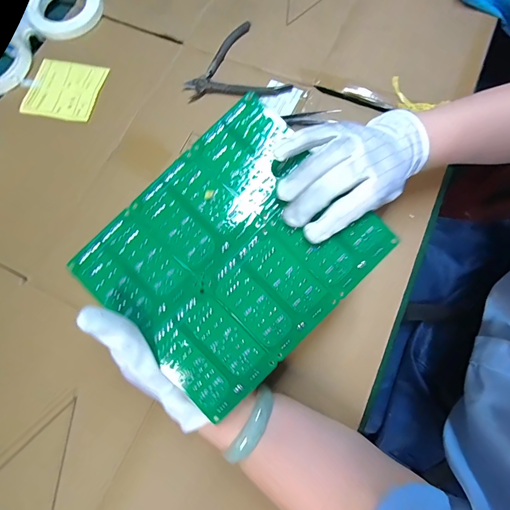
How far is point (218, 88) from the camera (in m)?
0.442
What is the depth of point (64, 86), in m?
0.460
